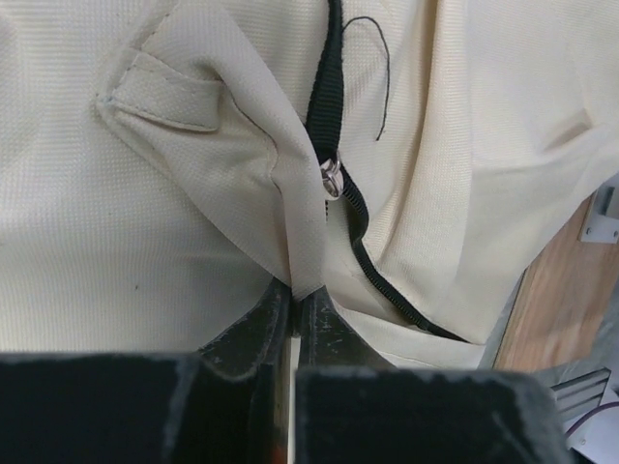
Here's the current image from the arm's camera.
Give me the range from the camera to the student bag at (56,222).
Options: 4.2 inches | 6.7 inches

4.2 inches

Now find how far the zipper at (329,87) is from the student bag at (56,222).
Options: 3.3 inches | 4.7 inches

3.3 inches

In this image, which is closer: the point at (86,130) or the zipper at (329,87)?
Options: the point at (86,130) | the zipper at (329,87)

the point at (86,130)

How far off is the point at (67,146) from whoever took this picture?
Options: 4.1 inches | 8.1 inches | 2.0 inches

4.1 inches

